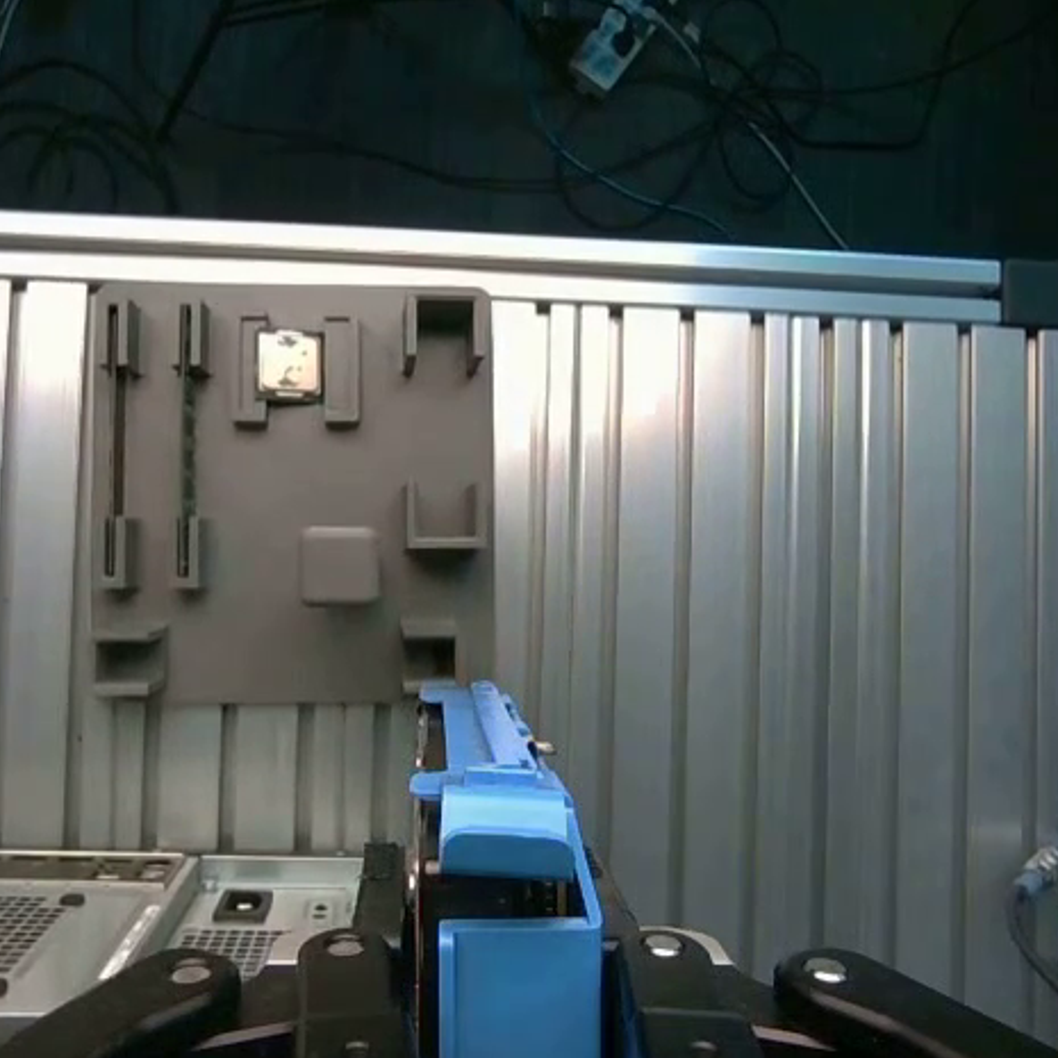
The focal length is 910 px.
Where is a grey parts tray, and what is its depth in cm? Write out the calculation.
Position in the image: (292, 453)
Endpoints: (291, 287), (291, 701)
Apparent size = 701 - 287 = 414 px
Physical size: about 21.3 cm
Depth = focal length * physical size / apparent size = 910 * 21.3 / 414 = 46.8 cm
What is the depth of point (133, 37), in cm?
130.6
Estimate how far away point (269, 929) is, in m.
0.397
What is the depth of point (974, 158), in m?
1.378
